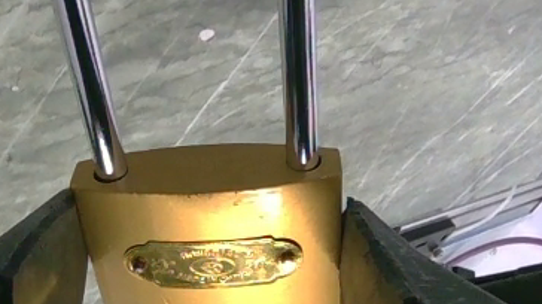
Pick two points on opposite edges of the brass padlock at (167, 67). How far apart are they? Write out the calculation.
Real size ~ 4.5 cm
Edge pixels: (73, 79), (314, 49)
Size in the image = sqrt((314 - 73)**2 + (79 - 49)**2) = 243 px
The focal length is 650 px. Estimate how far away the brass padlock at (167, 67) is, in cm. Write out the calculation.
Depth = focal length * real size / size in the image = 650 * 4.5 / 243 = 12.0 cm
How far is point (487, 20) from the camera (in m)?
0.367
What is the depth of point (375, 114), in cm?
38.1
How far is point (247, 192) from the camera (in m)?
0.126
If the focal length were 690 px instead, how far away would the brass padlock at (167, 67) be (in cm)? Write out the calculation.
Depth = focal length * real size / size in the image = 690 * 4.5 / 243 = 12.8 cm
